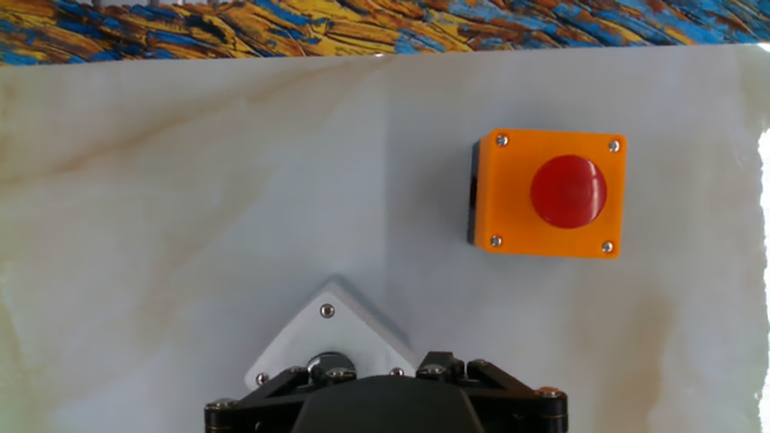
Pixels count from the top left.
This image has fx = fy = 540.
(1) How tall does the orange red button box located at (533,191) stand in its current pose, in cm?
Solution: ~8.6 centimetres
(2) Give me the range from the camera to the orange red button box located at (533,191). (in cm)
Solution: ~29.3 centimetres
